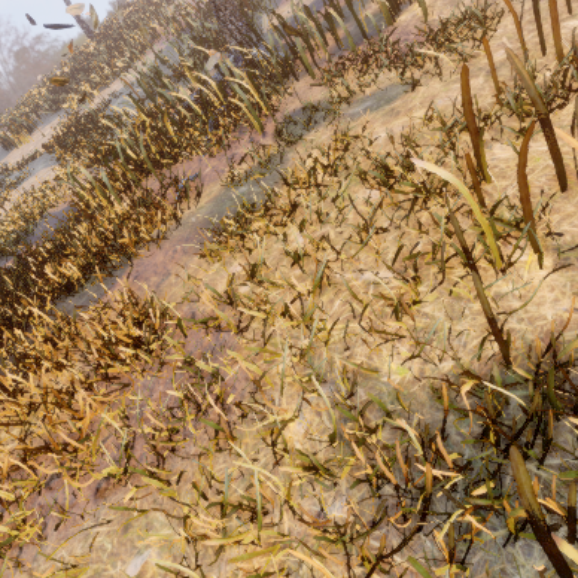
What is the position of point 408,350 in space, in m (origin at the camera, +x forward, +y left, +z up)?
(3.39, -0.86, -0.43)

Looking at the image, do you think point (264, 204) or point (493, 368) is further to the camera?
point (264, 204)

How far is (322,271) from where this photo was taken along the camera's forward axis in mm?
4243

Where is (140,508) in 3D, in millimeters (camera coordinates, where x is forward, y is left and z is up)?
(3666, 1111, -1647)

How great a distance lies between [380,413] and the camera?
3162mm

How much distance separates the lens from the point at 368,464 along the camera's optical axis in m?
2.92

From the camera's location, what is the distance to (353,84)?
25.4ft

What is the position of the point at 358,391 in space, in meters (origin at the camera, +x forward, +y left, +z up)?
(3.12, -0.45, -0.66)

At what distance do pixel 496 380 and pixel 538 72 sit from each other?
3902mm

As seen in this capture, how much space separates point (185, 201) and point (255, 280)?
126 inches

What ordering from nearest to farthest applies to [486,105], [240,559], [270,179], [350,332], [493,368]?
[493,368] < [240,559] < [350,332] < [486,105] < [270,179]

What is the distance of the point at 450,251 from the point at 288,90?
6.53 meters

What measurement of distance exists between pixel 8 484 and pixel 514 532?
14.7ft

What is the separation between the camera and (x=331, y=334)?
3.90 metres

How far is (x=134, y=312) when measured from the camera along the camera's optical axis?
5.17 metres

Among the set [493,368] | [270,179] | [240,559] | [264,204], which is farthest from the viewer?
[270,179]

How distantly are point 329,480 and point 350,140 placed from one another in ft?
15.6

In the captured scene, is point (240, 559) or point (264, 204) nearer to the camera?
point (240, 559)

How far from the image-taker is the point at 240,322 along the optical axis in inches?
176

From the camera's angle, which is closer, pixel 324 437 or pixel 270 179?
pixel 324 437

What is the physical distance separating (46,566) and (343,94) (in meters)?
7.11

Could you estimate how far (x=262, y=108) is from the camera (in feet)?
28.2

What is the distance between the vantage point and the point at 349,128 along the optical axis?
605 cm
